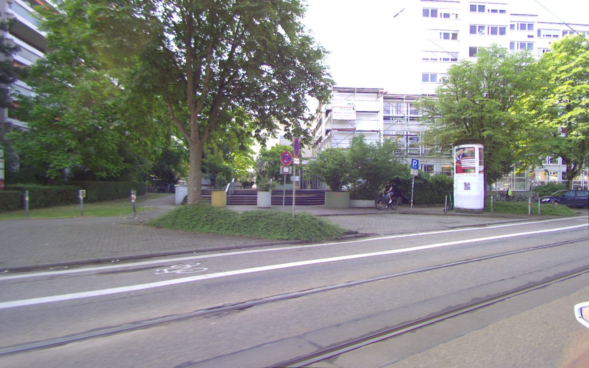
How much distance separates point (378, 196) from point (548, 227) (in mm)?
9817

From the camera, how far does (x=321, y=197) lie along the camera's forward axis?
22.9m

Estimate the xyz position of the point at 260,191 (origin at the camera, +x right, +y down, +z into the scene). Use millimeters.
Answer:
(-2987, 394, 24886)

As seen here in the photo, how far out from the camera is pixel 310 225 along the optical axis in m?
9.96

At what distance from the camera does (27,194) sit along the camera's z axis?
1238 centimetres

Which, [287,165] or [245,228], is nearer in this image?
[245,228]

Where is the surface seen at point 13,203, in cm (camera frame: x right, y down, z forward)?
(-1127, 67, 1201)

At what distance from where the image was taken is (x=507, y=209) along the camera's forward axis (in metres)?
19.5

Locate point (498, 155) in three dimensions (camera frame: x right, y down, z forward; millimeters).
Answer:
(13771, -2010, 20612)

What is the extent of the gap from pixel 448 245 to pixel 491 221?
26.0ft

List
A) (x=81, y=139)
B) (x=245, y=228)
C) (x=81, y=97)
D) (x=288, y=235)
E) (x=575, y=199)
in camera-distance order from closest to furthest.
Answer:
(x=288, y=235), (x=245, y=228), (x=81, y=139), (x=81, y=97), (x=575, y=199)

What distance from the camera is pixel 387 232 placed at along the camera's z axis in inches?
418

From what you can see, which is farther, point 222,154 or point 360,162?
point 222,154

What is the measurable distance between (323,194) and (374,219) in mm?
10336

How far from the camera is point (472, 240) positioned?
887cm

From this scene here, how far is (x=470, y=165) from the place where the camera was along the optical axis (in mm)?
18427

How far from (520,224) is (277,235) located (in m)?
11.3

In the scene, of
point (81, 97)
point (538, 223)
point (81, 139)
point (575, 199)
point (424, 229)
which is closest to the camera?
point (424, 229)

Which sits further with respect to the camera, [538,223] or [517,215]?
[517,215]

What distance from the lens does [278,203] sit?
19556 millimetres

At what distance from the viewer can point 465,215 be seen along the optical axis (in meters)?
16.8

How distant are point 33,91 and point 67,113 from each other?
1759 mm

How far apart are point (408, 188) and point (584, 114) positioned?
49.9 ft
